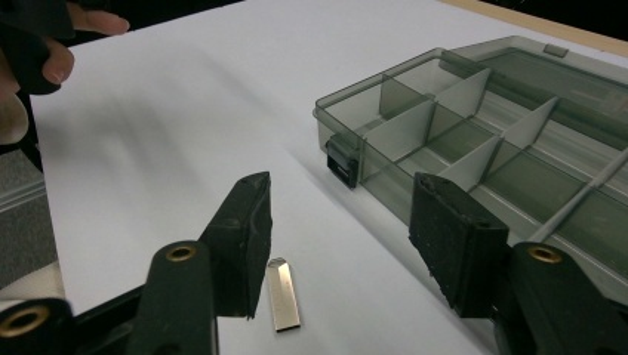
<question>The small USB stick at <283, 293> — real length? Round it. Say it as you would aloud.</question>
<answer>Four centimetres.</answer>
